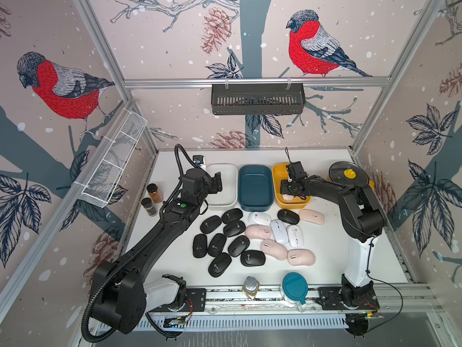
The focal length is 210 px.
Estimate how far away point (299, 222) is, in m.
0.933
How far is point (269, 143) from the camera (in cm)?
125.8
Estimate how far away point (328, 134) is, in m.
1.212
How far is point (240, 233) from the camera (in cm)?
89.9
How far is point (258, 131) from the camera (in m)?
1.199
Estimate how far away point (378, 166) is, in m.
1.132
